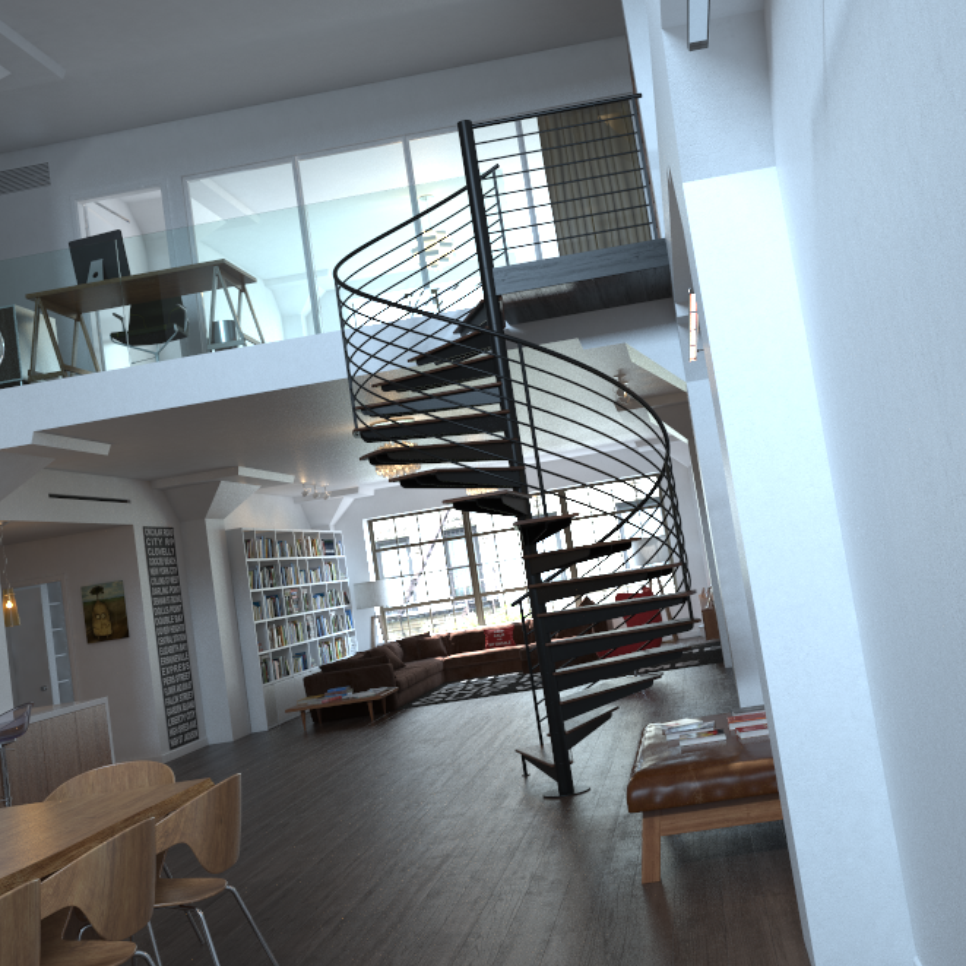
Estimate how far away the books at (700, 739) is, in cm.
629.9
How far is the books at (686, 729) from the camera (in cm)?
656.6
